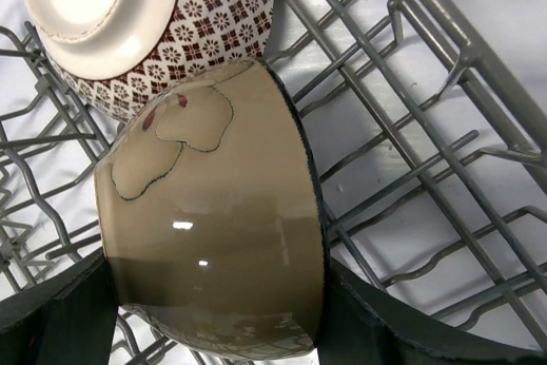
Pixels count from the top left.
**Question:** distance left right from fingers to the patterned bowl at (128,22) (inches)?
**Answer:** 1.4 inches to the left.

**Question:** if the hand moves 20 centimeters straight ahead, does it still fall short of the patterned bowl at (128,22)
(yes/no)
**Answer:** no

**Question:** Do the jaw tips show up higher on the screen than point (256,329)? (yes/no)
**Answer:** Yes.

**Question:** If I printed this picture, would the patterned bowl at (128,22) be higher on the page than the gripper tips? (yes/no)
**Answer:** Yes.

